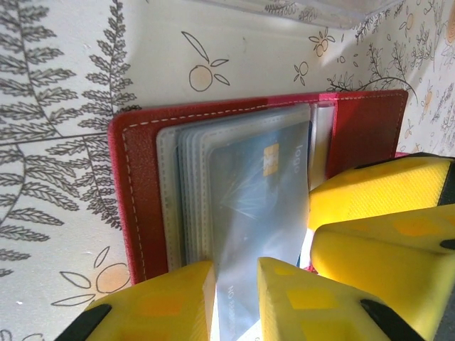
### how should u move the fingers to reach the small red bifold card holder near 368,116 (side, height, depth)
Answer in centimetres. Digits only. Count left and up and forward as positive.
-7.7, 3.1, 8.6

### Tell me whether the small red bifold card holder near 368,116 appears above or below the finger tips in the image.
above

